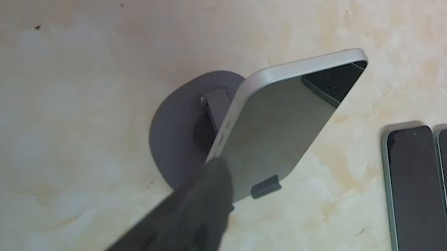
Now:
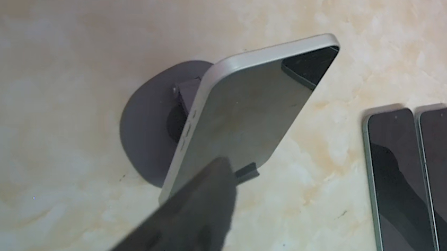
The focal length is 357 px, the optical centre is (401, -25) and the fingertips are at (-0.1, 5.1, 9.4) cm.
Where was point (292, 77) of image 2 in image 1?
[313, 90]
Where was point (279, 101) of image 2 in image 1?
[300, 114]
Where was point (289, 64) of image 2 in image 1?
[313, 78]
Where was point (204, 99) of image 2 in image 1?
[239, 110]
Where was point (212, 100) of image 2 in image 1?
[244, 111]
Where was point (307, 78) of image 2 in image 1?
[327, 91]
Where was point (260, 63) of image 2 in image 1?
[292, 76]
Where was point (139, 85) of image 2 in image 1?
[169, 93]
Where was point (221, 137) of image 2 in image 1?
[244, 148]
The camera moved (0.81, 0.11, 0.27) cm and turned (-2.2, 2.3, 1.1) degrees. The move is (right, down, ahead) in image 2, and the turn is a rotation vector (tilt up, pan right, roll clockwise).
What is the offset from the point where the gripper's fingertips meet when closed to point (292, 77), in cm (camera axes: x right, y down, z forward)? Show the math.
Match in image 1: (313, 90)
Lens distortion: small
Corrected for the turn = (313, 90) rotated by (2.2, -2.3, -1.1) degrees = (301, 78)
Shift in x = 301 - 292 = 9 px, too small to triangulate
Depth ~ 19.4 cm
Right of the camera ~ -5.9 cm
Down from the camera ~ 5.2 cm
Offset = (right, down, depth) - fingertips = (-5.9, 5.2, 19.4) - (-0.1, 5.1, 9.4) = (-5.8, 0.1, 10.0) cm
Between the fingers? no
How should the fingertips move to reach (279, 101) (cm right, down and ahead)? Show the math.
Match in image 1: (300, 114)
Lens distortion: small
Corrected for the turn = (300, 114) rotated by (2.2, -2.3, -1.1) degrees = (288, 102)
Shift in x = 288 - 279 = 9 px, too small to triangulate
Depth ~ 20.7 cm
Right of the camera ~ -7.0 cm
Down from the camera ~ 6.8 cm
Offset = (right, down, depth) - fingertips = (-7.0, 6.8, 20.7) - (-0.1, 5.1, 9.4) = (-6.9, 1.7, 11.3) cm
Between the fingers? no
